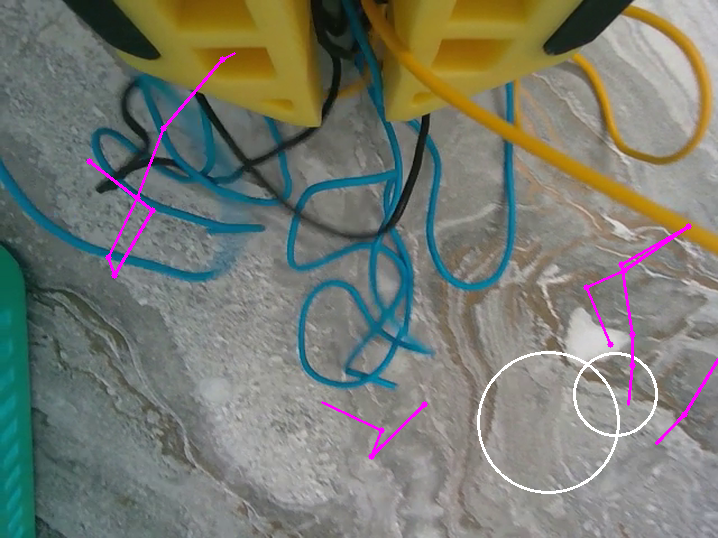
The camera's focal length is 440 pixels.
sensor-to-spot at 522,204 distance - 12.3cm
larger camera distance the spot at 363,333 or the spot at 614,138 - the spot at 363,333
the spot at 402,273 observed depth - 13.3cm
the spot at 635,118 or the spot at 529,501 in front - the spot at 635,118
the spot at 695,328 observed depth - 13.5cm
